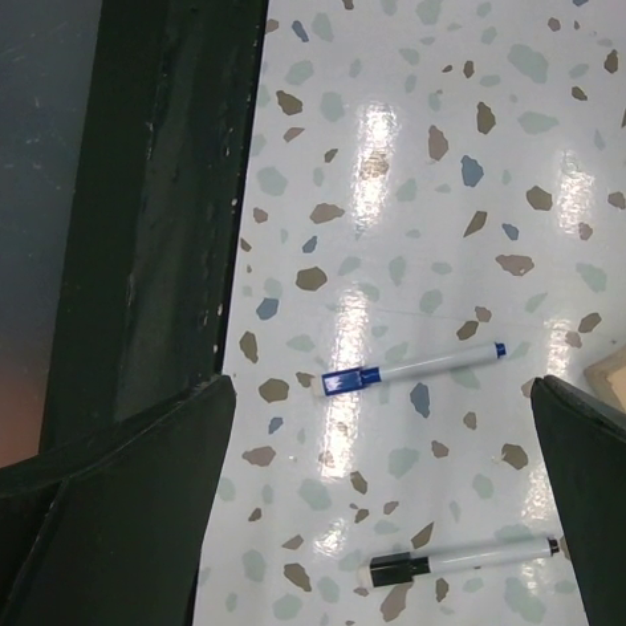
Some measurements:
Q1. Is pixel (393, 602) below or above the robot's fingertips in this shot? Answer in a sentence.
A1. Pixel (393, 602) appears below the robot's fingertips in the shot.

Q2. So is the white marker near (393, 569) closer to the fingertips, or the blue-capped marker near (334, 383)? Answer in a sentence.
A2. Between the blue-capped marker near (334, 383) and the white marker near (393, 569), the end-of-arm tool is nearest to the blue-capped marker.

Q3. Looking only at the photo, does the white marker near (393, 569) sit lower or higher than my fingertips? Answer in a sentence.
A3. The white marker near (393, 569) is lower in the photo.

